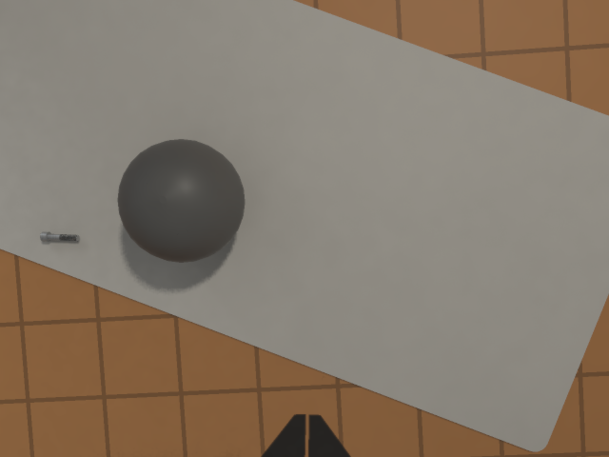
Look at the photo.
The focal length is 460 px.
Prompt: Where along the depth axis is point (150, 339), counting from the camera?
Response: 0.293 m.

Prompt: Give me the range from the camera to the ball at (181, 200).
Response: 0.221 m.

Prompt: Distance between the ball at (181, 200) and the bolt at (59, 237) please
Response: 0.114 m.

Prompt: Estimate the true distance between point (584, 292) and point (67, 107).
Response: 0.337 m.

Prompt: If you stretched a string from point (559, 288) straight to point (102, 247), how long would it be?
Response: 0.282 m.

